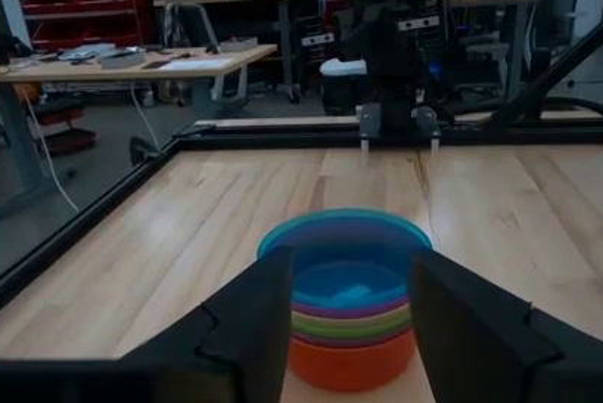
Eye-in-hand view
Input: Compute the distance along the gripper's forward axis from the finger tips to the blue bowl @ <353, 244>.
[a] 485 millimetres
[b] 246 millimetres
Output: b
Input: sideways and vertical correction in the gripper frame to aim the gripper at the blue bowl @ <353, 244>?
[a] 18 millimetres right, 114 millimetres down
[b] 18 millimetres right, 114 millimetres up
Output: a
